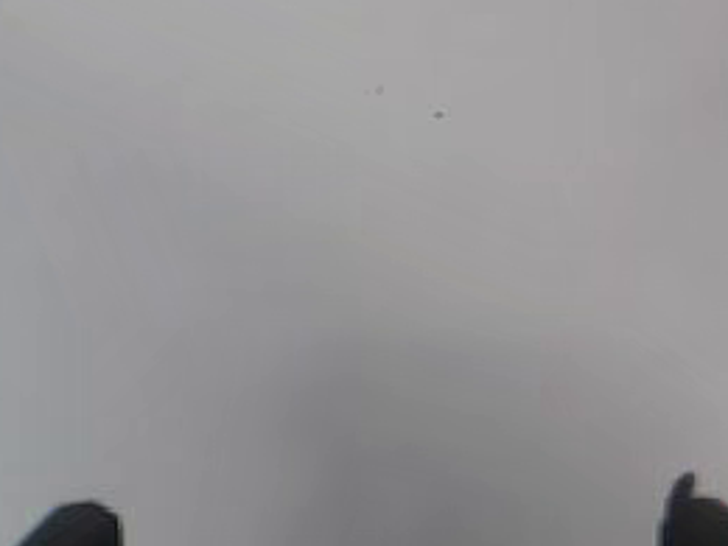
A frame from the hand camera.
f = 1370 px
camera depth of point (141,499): 0.332 m
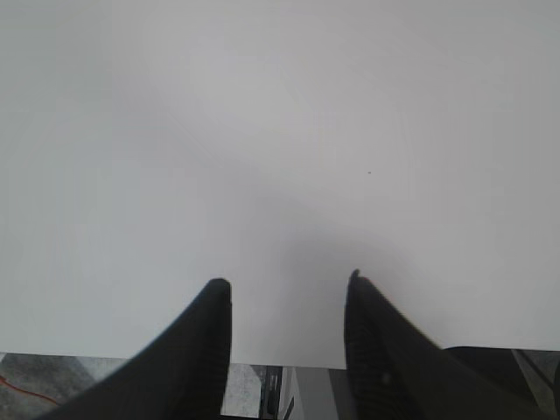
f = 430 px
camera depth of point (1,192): 0.325 m
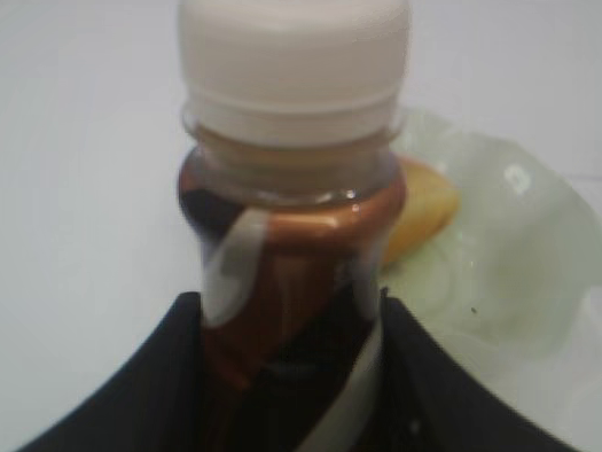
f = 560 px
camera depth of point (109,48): 0.553 m
